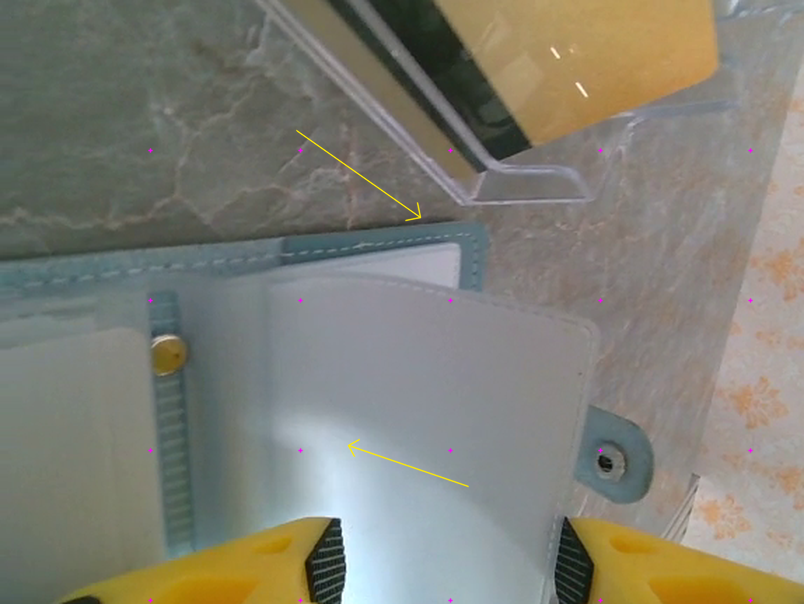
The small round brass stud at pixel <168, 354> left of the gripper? yes
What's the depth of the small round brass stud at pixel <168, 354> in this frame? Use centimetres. 8.3
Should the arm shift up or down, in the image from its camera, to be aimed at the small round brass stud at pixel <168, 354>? up
